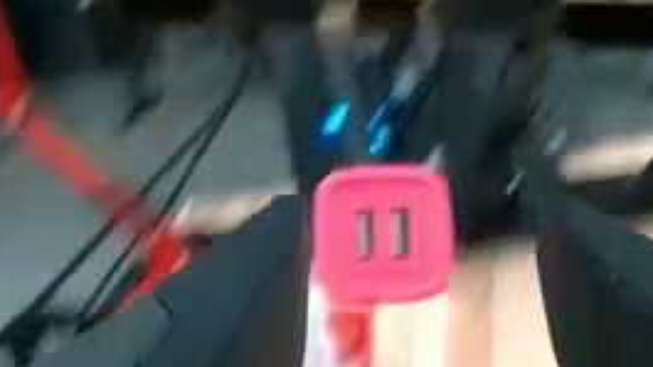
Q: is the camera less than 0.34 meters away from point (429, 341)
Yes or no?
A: No
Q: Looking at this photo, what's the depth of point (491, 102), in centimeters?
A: 21.5 centimeters
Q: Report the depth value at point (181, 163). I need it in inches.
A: 160.7 inches
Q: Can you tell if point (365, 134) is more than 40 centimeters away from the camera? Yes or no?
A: No
